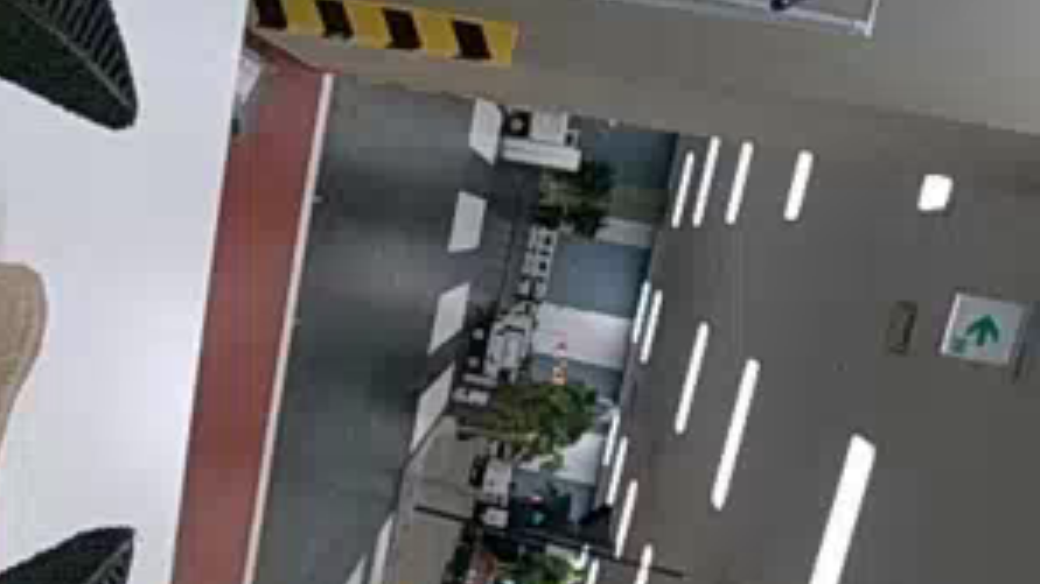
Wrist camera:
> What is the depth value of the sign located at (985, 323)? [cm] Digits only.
264.2
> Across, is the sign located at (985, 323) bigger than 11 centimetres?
Yes
